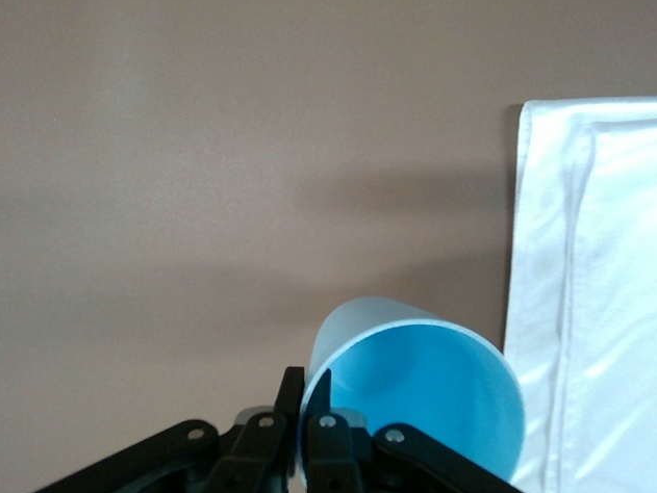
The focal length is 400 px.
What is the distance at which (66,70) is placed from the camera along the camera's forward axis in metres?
0.29

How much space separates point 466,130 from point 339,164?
94mm

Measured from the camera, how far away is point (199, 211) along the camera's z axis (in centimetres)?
30.0

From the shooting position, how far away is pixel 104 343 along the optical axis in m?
0.32

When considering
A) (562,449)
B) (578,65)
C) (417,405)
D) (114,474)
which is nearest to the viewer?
(114,474)

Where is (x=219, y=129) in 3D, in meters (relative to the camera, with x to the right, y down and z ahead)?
(-0.079, -0.085, 0.292)

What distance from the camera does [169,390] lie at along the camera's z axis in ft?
1.05

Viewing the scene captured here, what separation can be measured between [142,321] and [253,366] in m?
0.09

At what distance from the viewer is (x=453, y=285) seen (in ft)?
0.99

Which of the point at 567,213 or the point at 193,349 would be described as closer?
the point at 567,213

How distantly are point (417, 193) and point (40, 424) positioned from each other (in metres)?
0.35

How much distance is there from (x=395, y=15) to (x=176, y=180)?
195mm

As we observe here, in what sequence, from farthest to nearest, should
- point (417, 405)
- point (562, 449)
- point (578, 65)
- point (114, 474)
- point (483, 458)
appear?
point (562, 449) > point (578, 65) > point (417, 405) > point (483, 458) > point (114, 474)

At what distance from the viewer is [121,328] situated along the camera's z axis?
314mm

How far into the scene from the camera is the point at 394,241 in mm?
298

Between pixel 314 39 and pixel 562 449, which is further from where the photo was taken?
pixel 562 449

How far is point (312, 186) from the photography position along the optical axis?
0.29 m

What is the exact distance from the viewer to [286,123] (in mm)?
290

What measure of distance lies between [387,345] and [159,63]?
9.80 inches

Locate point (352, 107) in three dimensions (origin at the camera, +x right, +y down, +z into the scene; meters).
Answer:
(0.017, -0.099, 0.287)

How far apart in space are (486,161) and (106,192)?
0.28 metres

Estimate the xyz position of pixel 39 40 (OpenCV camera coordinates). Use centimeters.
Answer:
(-20.6, -14.7, 28.8)
